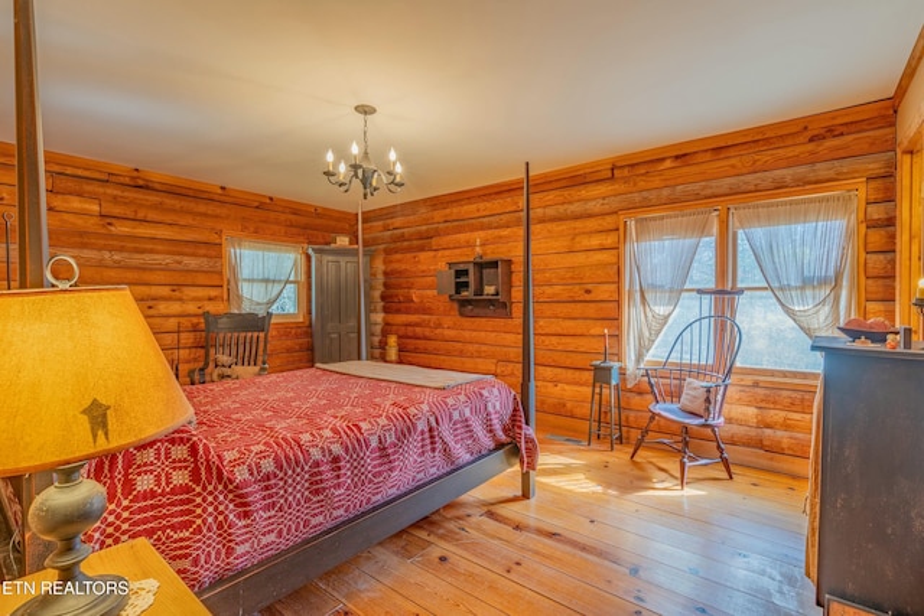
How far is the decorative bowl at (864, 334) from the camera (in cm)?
172.4
